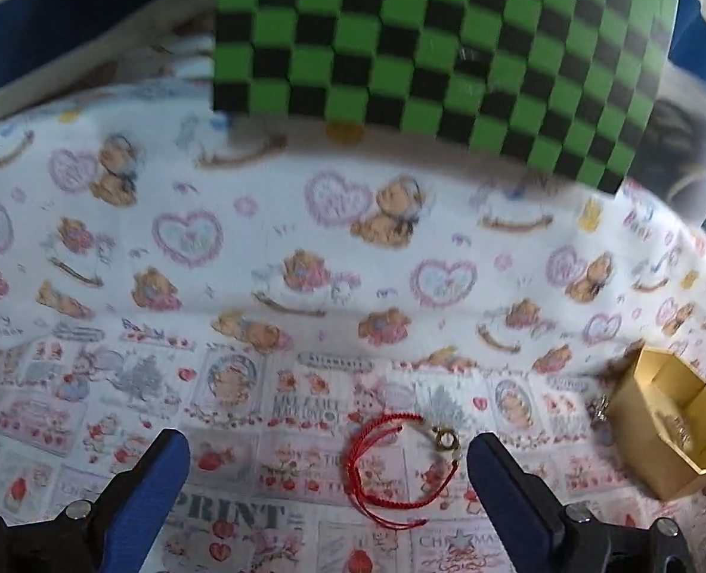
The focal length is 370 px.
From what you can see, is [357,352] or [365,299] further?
[357,352]

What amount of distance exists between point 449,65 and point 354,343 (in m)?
0.16

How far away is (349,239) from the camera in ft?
0.56

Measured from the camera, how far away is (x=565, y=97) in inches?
4.25

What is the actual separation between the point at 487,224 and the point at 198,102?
141mm

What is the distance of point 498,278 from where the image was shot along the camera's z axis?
188 millimetres

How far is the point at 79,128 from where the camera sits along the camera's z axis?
0.12 m

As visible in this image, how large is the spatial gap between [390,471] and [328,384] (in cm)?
5.9

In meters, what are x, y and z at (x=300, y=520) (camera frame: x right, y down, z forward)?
(-0.021, 0.098, 0.130)

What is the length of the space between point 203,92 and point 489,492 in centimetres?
18.5

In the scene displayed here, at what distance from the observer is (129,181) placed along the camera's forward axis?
5.60 inches

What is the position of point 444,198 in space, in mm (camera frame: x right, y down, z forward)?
(41, -40, 159)

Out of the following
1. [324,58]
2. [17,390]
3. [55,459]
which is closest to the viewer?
[324,58]

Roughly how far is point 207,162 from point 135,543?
142 mm

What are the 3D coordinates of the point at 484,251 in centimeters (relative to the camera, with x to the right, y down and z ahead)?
(6.6, -1.9, 17.7)

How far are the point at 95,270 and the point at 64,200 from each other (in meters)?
0.05

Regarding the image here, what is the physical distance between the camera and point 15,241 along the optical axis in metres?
0.14

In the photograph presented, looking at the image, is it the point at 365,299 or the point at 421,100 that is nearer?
the point at 421,100

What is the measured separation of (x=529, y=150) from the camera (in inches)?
4.87

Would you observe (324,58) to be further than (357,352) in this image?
No

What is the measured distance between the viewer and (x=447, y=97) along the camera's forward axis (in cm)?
11.2

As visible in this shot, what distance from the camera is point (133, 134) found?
13.1 cm

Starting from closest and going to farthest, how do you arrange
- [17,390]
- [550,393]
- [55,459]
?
[55,459] < [17,390] < [550,393]
